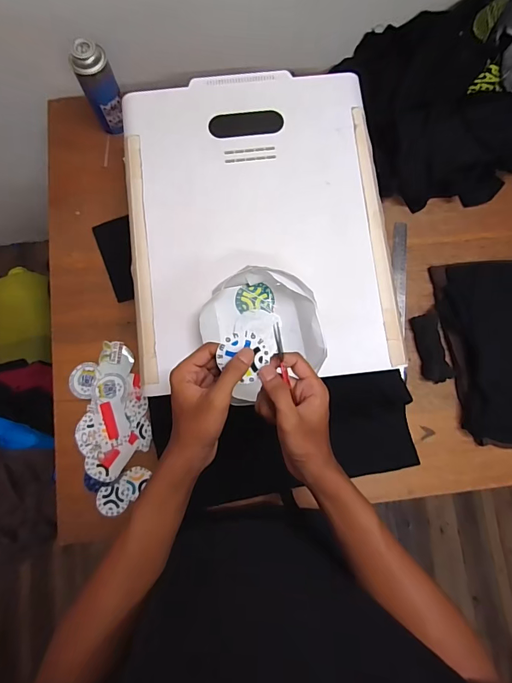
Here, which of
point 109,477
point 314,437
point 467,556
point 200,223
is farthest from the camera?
point 467,556

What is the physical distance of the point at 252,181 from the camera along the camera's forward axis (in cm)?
60.9

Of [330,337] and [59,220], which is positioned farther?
[59,220]

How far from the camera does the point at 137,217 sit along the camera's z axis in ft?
1.945

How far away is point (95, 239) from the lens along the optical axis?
29.30 inches

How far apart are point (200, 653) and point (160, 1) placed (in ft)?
3.179

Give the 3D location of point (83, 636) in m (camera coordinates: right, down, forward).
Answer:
(-0.154, 0.260, 0.351)

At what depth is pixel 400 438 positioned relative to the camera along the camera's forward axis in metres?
0.716

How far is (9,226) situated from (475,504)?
2.207 m

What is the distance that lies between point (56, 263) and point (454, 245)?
2.593 ft

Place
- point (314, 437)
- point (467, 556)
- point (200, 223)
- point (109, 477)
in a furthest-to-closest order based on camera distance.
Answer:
point (467, 556) → point (109, 477) → point (200, 223) → point (314, 437)

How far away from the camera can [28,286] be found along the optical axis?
55.53 inches

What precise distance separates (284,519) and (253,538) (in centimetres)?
11.1

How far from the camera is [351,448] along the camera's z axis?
0.709m

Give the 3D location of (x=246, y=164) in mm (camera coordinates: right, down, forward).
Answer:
(-16, -288, 607)

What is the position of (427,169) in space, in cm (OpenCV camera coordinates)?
(32.1, -32.5, 71.8)

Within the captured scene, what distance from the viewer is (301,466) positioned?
408 millimetres

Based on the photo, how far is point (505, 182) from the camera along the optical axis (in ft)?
2.619

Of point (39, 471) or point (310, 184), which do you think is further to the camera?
point (39, 471)

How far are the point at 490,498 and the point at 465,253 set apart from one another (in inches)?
43.69

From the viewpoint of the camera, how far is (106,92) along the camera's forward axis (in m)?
0.697

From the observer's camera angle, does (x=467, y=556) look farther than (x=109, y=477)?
Yes

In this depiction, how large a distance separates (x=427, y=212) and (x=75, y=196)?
71.8 centimetres
